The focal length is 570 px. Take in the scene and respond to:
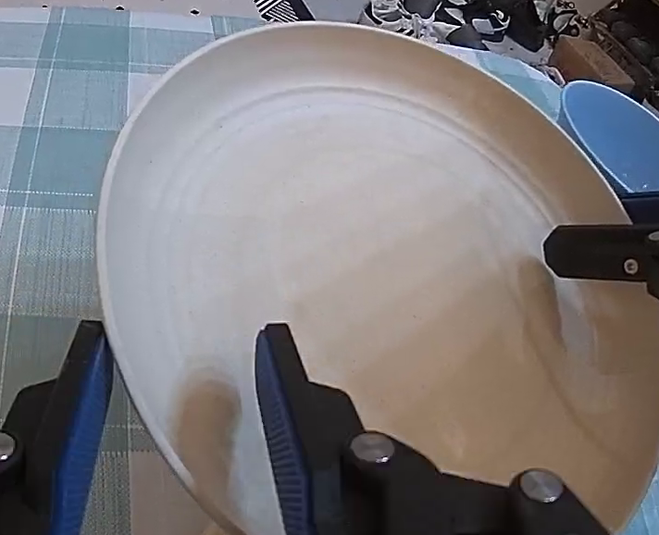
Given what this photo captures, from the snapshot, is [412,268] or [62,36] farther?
[62,36]

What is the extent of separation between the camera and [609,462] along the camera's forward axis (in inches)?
6.47

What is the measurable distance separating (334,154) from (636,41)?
2388 millimetres

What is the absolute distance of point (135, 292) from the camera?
132 mm

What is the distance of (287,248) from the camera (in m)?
0.167

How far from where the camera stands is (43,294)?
344 mm

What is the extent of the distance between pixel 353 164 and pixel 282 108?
3.0 cm

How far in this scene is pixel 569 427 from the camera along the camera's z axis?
0.565 feet

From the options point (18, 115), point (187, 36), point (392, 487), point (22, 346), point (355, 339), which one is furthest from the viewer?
point (187, 36)

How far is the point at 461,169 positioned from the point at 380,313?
0.068m

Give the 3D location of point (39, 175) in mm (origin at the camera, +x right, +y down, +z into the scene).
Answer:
(-227, -71, 403)

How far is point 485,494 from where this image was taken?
80mm

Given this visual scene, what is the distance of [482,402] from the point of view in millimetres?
175

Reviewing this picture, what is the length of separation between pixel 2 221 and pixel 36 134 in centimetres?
10.3

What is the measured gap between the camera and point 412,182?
7.79 inches

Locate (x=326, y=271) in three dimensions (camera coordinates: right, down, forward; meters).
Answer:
(-0.001, 0.001, 0.172)

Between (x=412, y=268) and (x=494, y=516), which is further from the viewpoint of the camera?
(x=412, y=268)

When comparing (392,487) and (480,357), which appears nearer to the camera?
(392,487)

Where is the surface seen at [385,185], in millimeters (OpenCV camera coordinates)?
(19, -27, 192)

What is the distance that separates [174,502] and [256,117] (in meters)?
0.227

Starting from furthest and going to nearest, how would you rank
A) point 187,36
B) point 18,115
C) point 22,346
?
1. point 187,36
2. point 18,115
3. point 22,346

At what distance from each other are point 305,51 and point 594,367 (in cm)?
15.2

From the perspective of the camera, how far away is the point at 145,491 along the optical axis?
0.294 meters
